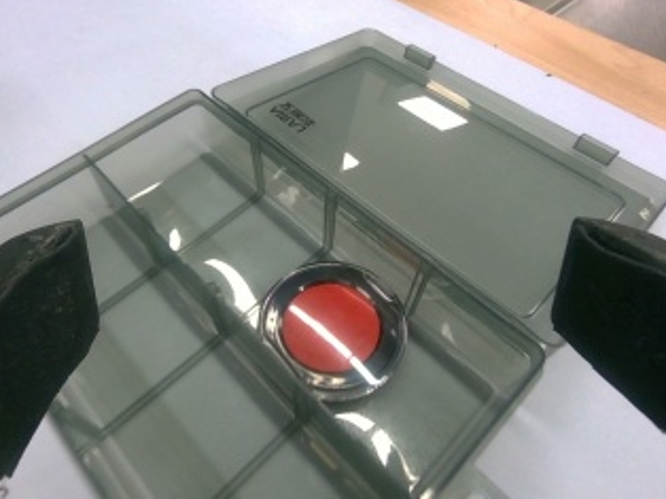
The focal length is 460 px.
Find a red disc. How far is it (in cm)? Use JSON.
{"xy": [331, 323], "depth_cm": 19.4}
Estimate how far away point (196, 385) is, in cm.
18.8
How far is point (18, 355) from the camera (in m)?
0.063
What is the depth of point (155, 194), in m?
0.249
